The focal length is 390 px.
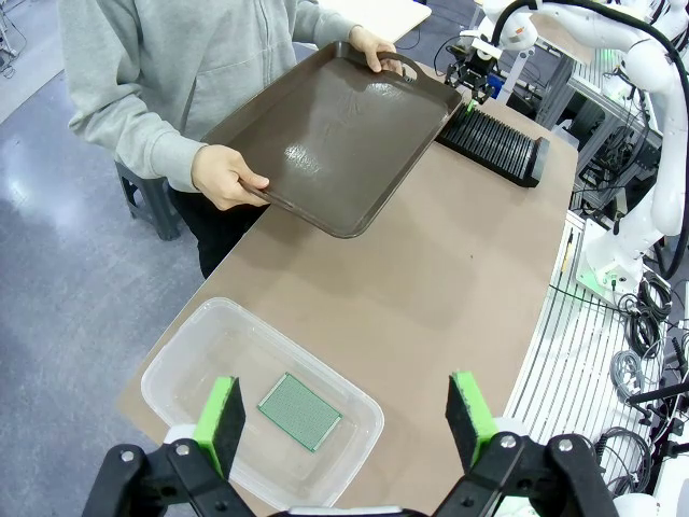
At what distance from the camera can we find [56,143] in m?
1.84

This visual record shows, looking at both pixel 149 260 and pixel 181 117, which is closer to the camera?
pixel 181 117

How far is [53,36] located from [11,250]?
2.04m

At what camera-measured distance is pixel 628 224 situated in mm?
819

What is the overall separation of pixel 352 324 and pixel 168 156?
413 mm

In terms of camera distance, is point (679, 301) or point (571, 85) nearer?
point (571, 85)

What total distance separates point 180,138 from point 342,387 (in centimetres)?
43.0

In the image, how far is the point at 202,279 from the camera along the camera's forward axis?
1.61 meters

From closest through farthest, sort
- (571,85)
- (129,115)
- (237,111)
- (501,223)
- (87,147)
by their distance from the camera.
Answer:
(129,115) < (237,111) < (501,223) < (571,85) < (87,147)

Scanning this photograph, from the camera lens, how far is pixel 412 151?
601 mm

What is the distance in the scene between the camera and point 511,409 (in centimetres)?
76.9

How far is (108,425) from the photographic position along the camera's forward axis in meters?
1.25

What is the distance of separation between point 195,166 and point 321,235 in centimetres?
31.4

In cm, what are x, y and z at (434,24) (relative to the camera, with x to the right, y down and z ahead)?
(79.2, -212.0, 293.7)

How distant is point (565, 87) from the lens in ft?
5.19

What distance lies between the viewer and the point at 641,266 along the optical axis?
34.73 inches

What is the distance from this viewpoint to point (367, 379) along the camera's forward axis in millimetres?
640

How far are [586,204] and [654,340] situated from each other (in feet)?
4.54

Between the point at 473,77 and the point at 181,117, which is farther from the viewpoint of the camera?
the point at 473,77

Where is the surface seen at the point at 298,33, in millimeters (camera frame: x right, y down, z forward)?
(-100, -493, 733)

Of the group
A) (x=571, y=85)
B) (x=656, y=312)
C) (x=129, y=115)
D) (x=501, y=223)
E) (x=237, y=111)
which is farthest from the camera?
(x=571, y=85)

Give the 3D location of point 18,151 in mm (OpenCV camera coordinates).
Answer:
(-2102, -720, 1787)

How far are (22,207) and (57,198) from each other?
26.4 centimetres
